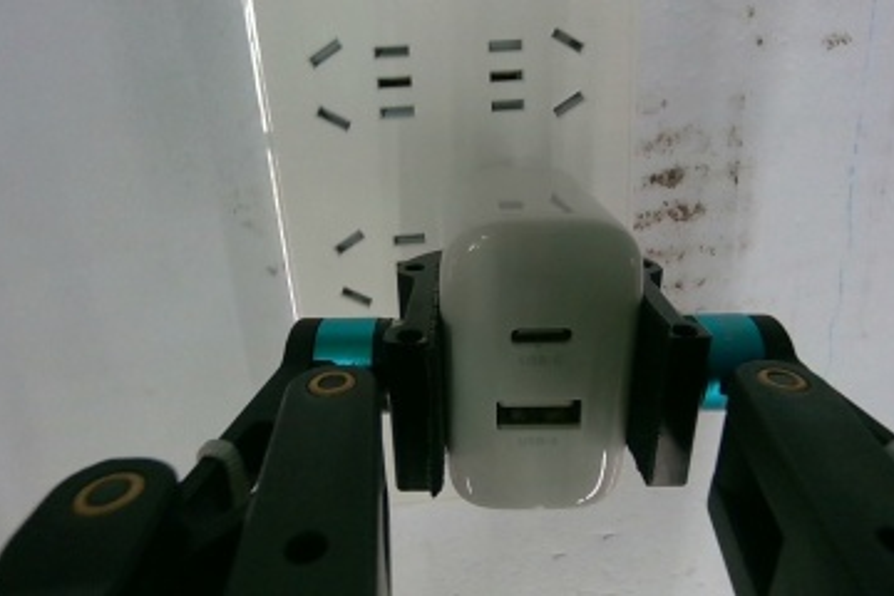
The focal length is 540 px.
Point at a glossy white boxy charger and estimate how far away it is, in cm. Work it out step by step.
Pixel: (542, 271)
Endpoints: (448, 338), (634, 338)
Size in the image = 634 − 448 = 186 px
Real size ≈ 3.1 cm
Distance from the camera = focal length × real size / size in the image = 540 × 3.1 / 186 = 9.0 cm
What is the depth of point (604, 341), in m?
0.089
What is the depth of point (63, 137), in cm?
14.3
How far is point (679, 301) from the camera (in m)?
0.174
